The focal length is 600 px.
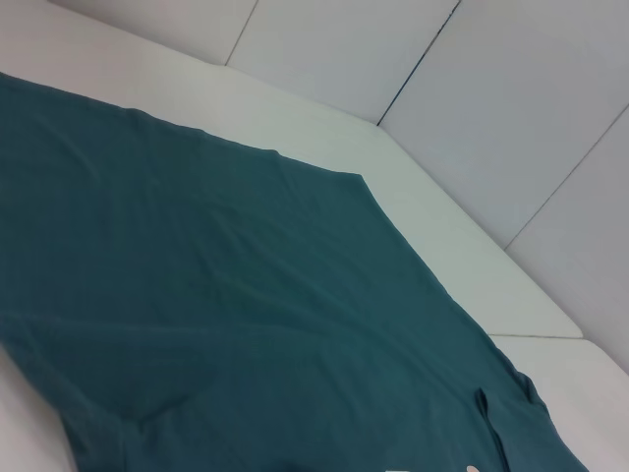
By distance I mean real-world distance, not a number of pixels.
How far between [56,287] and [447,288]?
0.493 m

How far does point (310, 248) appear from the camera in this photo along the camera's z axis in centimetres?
62.5

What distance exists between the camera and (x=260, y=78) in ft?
3.410

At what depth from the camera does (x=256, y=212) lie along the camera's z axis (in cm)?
62.3

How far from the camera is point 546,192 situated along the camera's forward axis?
981 millimetres

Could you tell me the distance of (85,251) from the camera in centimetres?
43.1

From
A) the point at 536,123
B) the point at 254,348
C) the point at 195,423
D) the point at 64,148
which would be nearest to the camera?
the point at 195,423

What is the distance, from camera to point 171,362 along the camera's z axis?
38.7 centimetres

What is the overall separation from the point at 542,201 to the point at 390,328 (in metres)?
0.528

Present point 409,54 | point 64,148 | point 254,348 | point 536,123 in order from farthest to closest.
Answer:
point 409,54
point 536,123
point 64,148
point 254,348

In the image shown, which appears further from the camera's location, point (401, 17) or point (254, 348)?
point (401, 17)

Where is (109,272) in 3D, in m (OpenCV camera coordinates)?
(-0.141, 0.023, 0.426)

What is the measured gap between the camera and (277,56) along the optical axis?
1.026 meters

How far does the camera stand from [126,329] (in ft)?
1.275

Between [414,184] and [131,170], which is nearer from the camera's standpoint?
[131,170]

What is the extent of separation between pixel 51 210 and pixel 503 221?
0.785 meters

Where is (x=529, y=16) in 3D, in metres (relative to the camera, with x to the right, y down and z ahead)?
(0.378, -0.383, 1.035)

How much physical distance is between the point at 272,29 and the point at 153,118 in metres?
0.399

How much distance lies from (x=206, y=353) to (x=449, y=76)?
2.933ft

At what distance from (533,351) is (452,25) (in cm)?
68.4

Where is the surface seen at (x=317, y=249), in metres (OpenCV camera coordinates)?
(0.010, 0.010, 0.633)

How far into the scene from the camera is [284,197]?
694 millimetres

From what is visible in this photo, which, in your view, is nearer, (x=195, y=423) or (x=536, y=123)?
(x=195, y=423)
